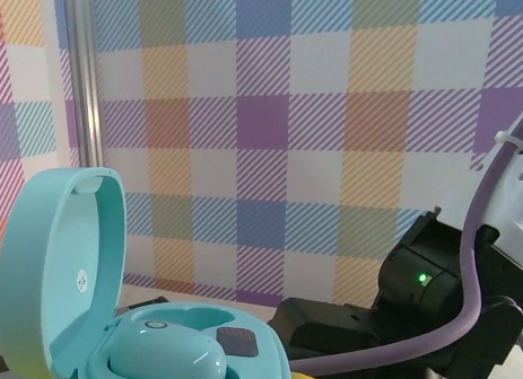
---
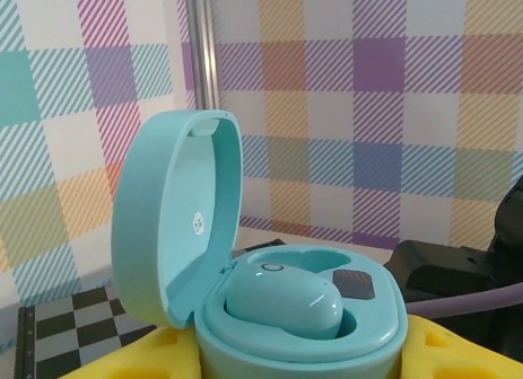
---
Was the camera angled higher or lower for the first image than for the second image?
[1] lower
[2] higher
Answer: [2]
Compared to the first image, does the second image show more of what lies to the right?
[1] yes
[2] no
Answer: [2]
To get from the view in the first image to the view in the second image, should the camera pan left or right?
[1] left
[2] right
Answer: [1]
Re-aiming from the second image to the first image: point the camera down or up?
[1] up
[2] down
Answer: [1]
